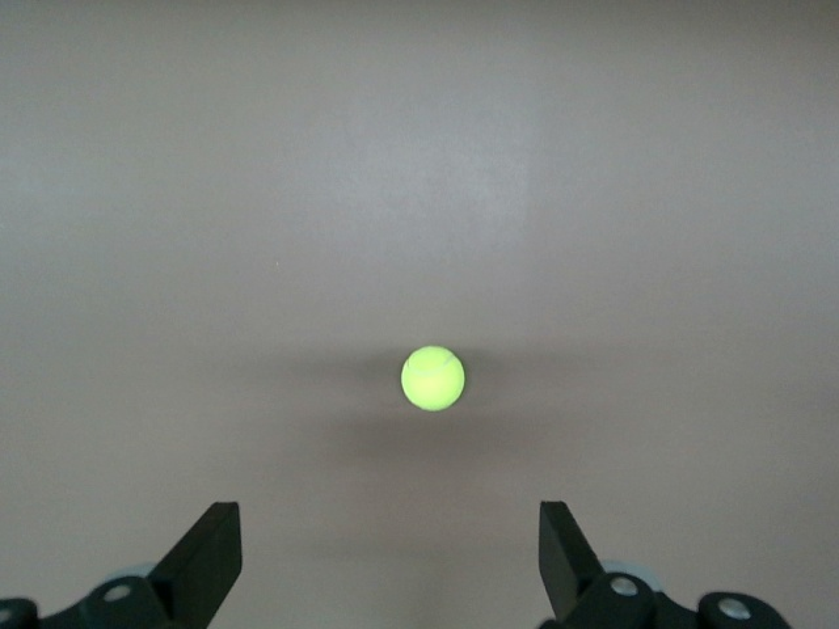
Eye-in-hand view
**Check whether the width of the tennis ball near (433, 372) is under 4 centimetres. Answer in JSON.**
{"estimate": false}

